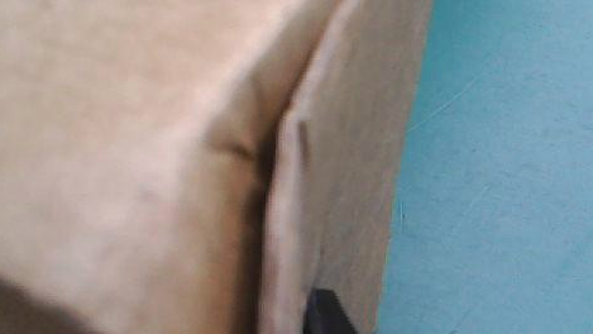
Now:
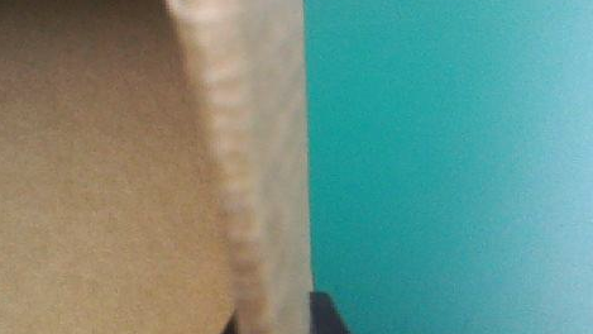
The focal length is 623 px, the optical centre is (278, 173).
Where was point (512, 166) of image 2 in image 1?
out of view
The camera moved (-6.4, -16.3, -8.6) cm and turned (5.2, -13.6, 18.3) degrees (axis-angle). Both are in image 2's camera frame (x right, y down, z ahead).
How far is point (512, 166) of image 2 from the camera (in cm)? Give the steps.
Match in image 1: out of view, so can't triangulate
Estimated depth ≈ 43.4 cm
